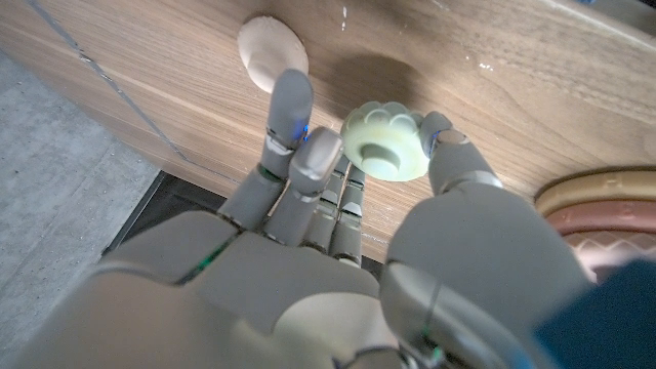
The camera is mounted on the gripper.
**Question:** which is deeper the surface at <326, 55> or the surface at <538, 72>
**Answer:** The surface at <326, 55>

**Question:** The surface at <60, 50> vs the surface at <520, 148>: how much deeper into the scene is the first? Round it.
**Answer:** 12 centimeters

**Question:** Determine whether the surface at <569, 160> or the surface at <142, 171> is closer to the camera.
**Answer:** The surface at <569, 160>

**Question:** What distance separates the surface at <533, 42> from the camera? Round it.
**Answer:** 11 centimeters

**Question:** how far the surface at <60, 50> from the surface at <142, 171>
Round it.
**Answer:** 51 centimeters

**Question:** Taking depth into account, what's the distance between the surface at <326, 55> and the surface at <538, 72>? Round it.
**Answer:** 12 centimeters

